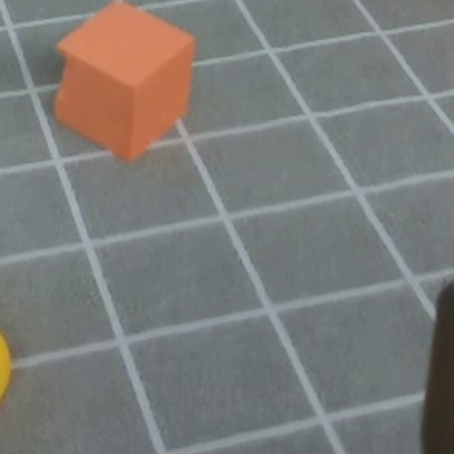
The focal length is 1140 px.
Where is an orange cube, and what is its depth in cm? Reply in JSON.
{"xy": [126, 88], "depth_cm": 40.0}
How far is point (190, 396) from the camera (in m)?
0.345
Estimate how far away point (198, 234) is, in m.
0.394
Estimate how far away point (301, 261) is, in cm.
38.6
